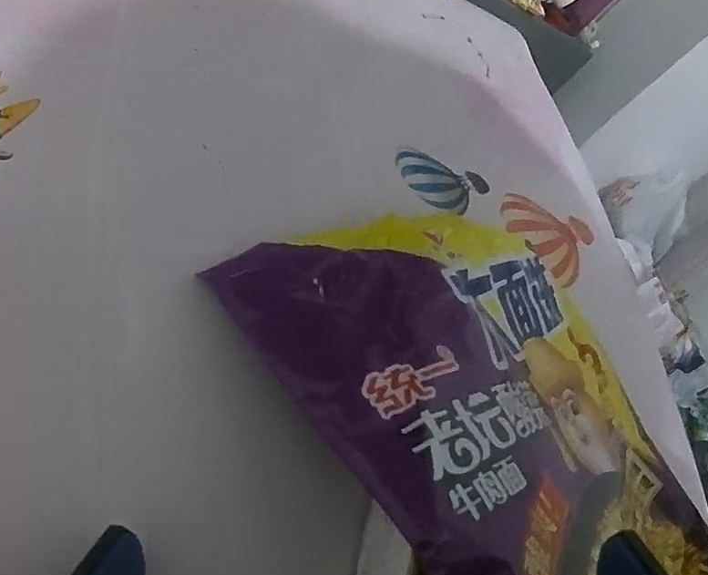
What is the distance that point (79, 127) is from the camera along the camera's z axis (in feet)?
0.550

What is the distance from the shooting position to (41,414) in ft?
0.372

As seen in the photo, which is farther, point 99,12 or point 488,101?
point 488,101

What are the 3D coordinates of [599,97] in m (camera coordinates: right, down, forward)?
(0.612, -0.506, 1.287)

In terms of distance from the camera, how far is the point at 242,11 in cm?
26.2

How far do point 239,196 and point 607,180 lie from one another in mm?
1513

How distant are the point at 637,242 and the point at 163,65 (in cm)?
153.0

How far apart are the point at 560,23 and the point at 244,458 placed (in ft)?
4.154

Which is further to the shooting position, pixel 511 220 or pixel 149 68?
pixel 511 220

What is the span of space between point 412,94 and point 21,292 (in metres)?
0.233

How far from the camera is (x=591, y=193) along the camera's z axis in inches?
14.93

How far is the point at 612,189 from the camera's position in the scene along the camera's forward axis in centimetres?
148.4

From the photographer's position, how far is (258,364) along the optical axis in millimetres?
153

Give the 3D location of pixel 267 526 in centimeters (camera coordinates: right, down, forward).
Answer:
(-2.1, 5.7, 12.6)

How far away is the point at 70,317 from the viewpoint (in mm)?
131

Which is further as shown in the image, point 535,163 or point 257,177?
point 535,163

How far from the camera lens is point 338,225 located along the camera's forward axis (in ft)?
0.670
